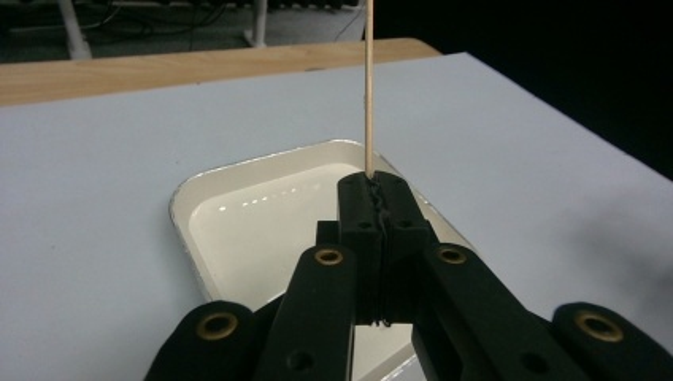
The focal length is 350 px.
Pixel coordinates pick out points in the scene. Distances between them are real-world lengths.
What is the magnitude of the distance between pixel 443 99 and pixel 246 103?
22.0 cm

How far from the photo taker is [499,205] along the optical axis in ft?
0.917

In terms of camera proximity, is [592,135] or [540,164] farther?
[592,135]

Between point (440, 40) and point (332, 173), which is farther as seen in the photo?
point (440, 40)

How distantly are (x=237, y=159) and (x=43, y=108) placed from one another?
5.56 inches

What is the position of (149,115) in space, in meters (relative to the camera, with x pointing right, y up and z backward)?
(-0.144, 0.058, -0.264)

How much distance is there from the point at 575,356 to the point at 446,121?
32.7 cm

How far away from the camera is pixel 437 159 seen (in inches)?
12.02

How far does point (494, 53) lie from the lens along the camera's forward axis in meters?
0.832

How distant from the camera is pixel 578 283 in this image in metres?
0.238

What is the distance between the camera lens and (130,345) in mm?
153

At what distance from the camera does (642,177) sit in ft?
1.192

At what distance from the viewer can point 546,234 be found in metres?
0.268

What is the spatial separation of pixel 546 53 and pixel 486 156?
54.4 cm

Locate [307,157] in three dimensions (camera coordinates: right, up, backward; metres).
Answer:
(-0.021, 0.024, -0.250)

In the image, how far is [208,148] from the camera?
0.252 meters

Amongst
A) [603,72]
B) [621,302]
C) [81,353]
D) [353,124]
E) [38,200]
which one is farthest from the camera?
[603,72]
